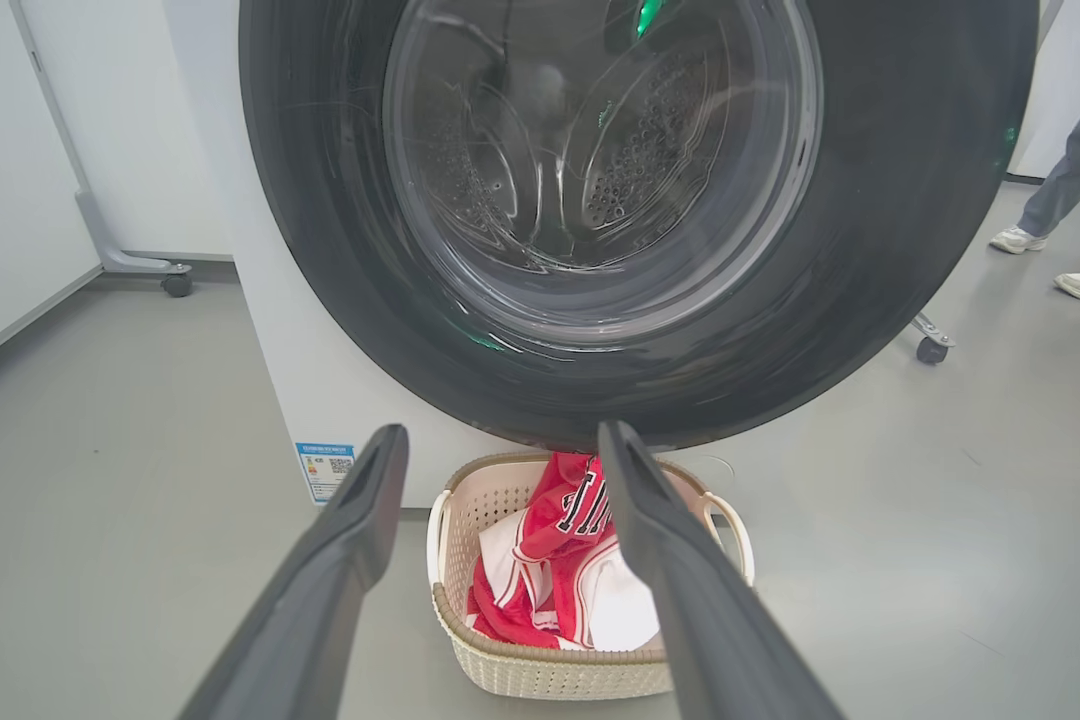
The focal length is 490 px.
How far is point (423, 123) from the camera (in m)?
0.388
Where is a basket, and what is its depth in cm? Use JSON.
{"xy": [516, 671], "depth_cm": 36.5}
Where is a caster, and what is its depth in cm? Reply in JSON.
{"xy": [178, 286], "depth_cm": 107.5}
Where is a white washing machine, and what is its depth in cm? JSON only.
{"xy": [489, 273], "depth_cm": 46.3}
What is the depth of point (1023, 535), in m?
0.646
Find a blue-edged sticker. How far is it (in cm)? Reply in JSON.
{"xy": [324, 458], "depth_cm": 57.0}
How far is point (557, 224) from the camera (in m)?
0.457
